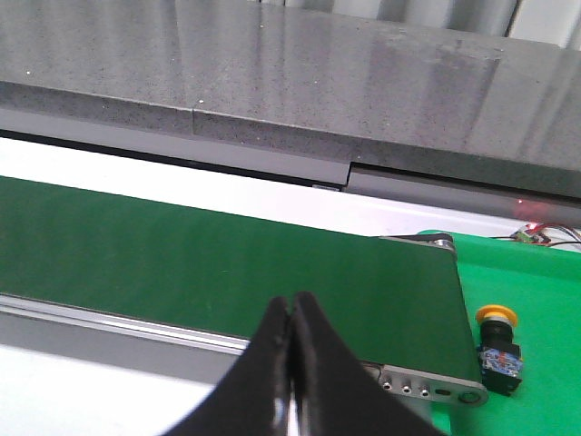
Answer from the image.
| 3D dist the button @ (497,341) to pixel (132,173) | 0.49 meters. |
| camera-to-button @ (497,341) distance | 0.41 meters. |
| depth to the dark green conveyor belt @ (226,263) | 0.41 meters. |
